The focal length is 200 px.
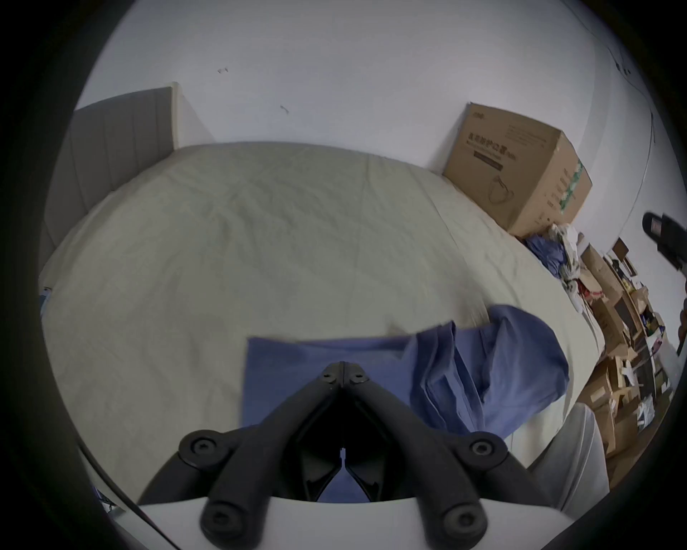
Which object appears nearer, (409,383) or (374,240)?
(409,383)

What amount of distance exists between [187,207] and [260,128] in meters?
0.740

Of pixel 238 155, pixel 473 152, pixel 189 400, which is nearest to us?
pixel 189 400

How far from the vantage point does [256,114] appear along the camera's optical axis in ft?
2.317

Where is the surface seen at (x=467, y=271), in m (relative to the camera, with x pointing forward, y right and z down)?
(0.342, 0.236, -0.009)

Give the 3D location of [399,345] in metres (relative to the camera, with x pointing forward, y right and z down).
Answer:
(0.211, 0.061, 0.077)

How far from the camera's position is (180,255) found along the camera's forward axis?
23.0 cm

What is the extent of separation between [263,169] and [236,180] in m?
0.108

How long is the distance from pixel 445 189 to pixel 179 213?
2.980 feet

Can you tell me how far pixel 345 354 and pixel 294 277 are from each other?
0.114m

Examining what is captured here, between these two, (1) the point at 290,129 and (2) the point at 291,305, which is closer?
(2) the point at 291,305

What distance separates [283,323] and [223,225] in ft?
0.697

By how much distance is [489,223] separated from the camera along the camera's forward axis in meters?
0.606

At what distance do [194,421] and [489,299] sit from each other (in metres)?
0.437

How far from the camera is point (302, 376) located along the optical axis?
0.165m

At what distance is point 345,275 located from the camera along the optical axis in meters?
0.269

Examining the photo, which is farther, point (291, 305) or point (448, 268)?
point (448, 268)

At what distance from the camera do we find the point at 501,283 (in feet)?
1.139

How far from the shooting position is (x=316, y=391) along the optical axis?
78 millimetres

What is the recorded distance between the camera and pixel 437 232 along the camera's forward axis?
421mm

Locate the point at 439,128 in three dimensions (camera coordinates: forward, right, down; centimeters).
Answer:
(83.6, 52.4, -80.6)

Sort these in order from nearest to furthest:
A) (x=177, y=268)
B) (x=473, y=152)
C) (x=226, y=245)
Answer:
(x=177, y=268) < (x=226, y=245) < (x=473, y=152)

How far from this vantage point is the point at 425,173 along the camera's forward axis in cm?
87.6
